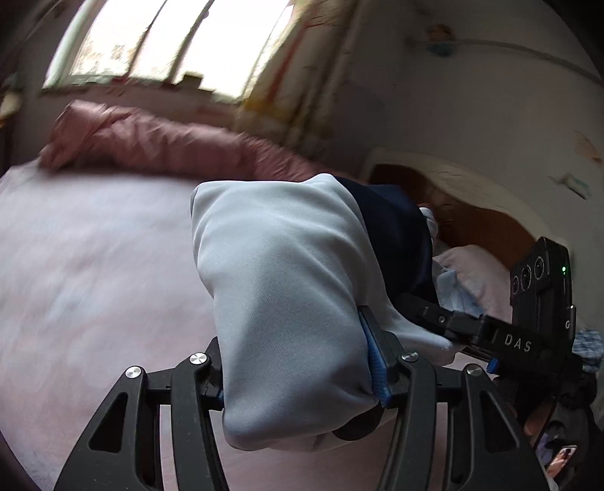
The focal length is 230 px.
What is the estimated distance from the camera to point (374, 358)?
0.261ft

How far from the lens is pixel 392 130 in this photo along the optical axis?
1420 millimetres

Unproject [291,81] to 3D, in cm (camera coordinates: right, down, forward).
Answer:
(-4.2, -84.9, 92.3)

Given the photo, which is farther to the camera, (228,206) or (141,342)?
(141,342)

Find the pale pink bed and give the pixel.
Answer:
(87,264)

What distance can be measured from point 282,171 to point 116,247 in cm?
72.5

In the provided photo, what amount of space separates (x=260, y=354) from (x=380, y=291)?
0.076m

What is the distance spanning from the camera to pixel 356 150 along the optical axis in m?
1.510

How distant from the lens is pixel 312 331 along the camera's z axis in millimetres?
77

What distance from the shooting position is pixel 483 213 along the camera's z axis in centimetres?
90.7

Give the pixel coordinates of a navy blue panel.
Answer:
[400,242]

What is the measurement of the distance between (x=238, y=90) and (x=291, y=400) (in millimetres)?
1481

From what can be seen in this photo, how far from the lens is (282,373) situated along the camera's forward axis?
6.8 centimetres

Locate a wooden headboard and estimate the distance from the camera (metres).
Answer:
[472, 212], 0.963 metres

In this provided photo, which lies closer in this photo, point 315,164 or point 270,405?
point 270,405

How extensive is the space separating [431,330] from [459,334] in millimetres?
20

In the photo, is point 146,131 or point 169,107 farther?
point 169,107

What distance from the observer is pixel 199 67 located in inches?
35.92

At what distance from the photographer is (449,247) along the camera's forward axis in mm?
1056

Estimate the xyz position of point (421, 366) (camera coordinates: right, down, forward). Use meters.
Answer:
(0.044, 0.041, 0.068)
